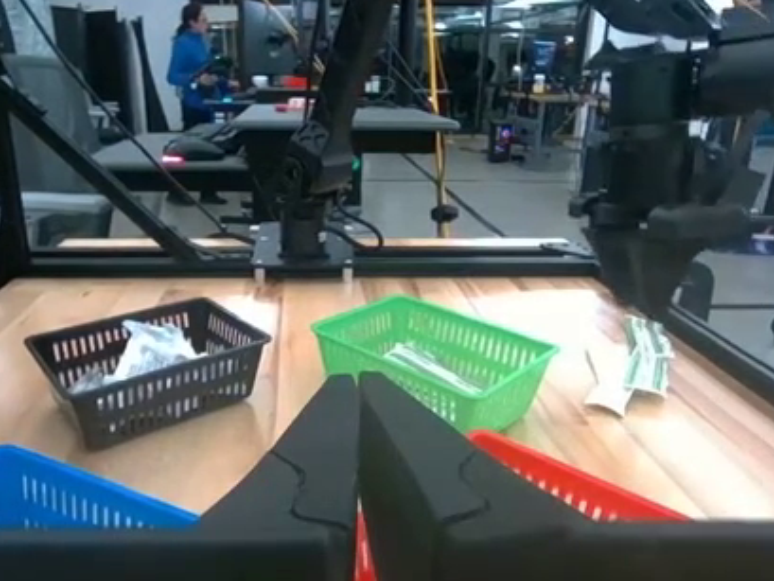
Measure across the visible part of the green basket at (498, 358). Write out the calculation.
Actual size: about 16.9 cm
Opposite edges: (318, 323), (533, 397)
Size in pixels = sqrt((533 - 318)^2 + (397 - 323)^2) = 227 px
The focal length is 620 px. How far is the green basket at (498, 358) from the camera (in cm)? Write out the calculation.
Distance = focal length * actual size / size in pixels = 620 * 16.9 / 227 = 46.2 cm
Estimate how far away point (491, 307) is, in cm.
68.3
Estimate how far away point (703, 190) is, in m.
0.471
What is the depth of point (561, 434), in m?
0.439
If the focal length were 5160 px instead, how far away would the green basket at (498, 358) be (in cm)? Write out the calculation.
Distance = focal length * actual size / size in pixels = 5160 * 16.9 / 227 = 384.2 cm
